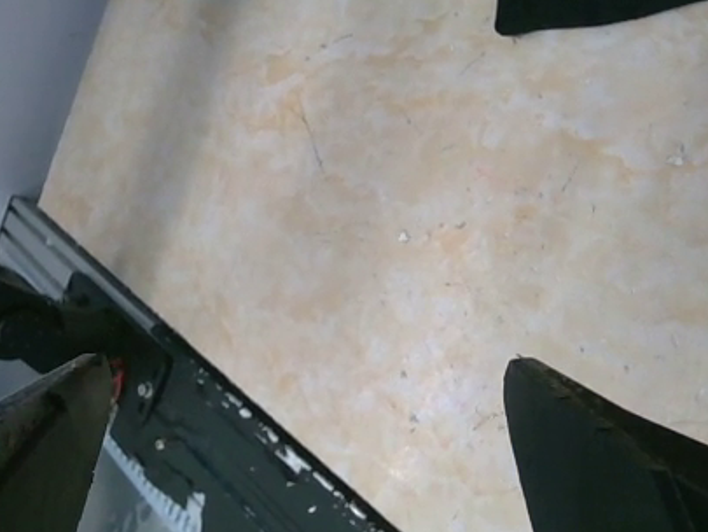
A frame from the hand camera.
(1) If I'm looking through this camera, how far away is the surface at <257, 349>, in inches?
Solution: I'd estimate 21.0 inches.
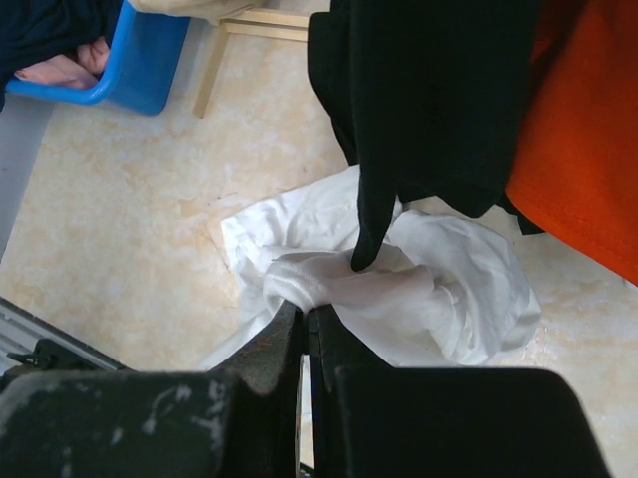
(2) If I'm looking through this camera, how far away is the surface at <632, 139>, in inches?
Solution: I'd estimate 5.2 inches.
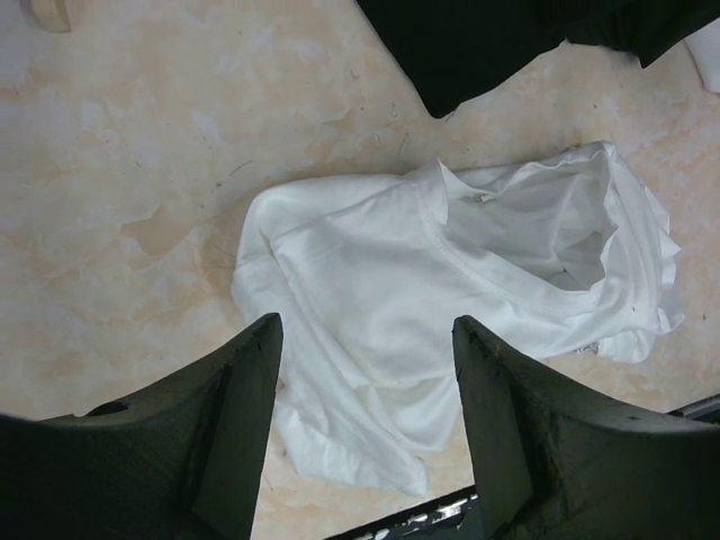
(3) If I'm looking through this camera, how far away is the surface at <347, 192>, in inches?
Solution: I'd estimate 10.9 inches.
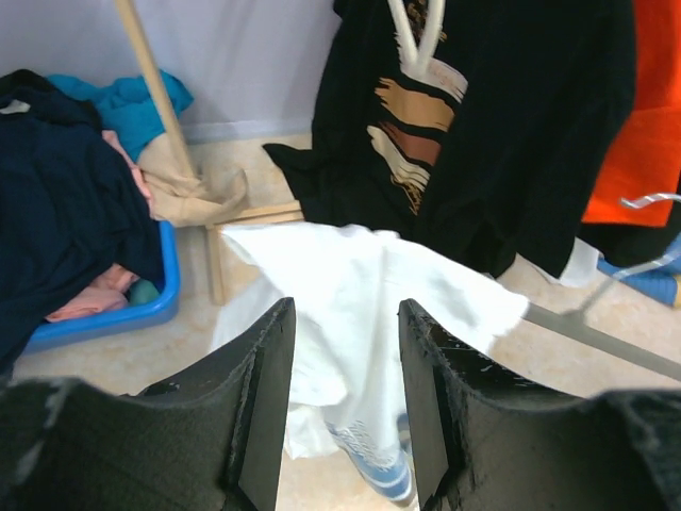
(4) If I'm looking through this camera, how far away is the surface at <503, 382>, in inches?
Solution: I'd estimate 3.0 inches.
